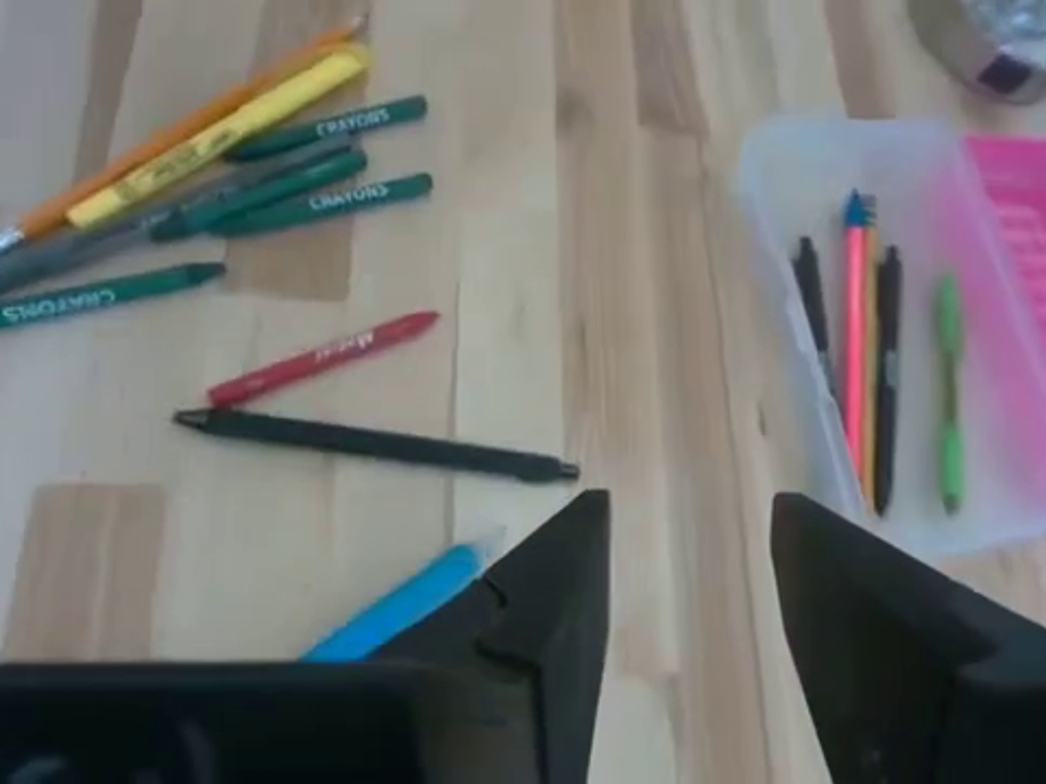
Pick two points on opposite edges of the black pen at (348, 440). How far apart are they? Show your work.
Real size ~ 14.5 cm
Endpoints: (175, 415), (578, 474)
Size in the image = sqrt((578 - 175)**2 + (474 - 415)**2) = 407 px
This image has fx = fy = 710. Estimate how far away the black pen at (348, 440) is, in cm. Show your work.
Distance from the camera = focal length * real size / size in the image = 710 * 14.5 / 407 = 25.3 cm
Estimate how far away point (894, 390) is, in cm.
34.0
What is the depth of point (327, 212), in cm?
28.8
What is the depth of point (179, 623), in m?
0.227
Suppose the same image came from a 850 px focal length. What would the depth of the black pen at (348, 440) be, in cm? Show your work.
Distance from the camera = focal length * real size / size in the image = 850 * 14.5 / 407 = 30.3 cm
